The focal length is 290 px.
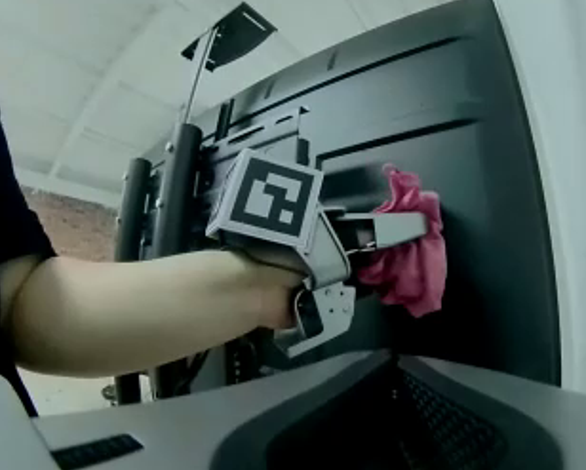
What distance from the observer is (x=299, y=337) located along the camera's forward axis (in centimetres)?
24.0

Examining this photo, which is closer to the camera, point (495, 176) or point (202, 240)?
point (495, 176)

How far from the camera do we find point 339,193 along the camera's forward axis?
0.375 m

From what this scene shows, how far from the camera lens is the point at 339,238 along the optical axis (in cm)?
23.9

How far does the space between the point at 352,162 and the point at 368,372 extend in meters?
0.312

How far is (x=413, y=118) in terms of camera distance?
315 millimetres

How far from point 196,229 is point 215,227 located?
0.263m

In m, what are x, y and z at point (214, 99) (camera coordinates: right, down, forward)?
(-0.752, -1.170, 2.524)

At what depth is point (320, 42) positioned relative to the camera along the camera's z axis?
177.9 cm

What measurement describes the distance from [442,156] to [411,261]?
129 millimetres

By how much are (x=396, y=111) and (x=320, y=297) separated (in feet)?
0.839

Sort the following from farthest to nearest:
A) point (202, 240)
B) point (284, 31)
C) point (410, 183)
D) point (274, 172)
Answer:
1. point (284, 31)
2. point (202, 240)
3. point (410, 183)
4. point (274, 172)

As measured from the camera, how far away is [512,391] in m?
0.063

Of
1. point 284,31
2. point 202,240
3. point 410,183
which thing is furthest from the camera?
point 284,31

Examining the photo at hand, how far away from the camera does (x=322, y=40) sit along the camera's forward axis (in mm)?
1759

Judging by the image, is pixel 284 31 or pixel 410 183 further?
pixel 284 31

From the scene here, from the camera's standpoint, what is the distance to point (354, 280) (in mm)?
277

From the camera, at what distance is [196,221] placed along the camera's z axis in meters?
0.452

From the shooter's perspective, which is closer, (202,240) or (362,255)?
(362,255)

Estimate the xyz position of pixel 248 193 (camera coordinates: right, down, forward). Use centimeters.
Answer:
(-3.3, -3.0, 21.6)

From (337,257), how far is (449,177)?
164mm

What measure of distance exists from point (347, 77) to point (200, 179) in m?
0.273

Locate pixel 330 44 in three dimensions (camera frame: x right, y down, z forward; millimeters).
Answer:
(181, -1320, 1786)
